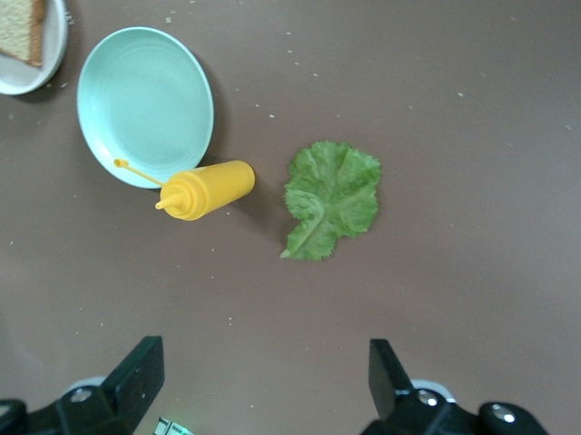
Q1. what move, relative to the hand itself, reaches the mint-green plate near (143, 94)
Use inches.
A1. 7.3 inches left; 7.5 inches up; 12.9 inches forward

Q2. Which way should you move, and how far in each direction, so you point directly at the green lettuce leaf (inches)?
A2. 2.4 inches right; 2.6 inches up

Q3. What forward distance along the approach axis separates the fingertips from the green lettuce leaf (inches)?
A3. Roughly 10.7 inches

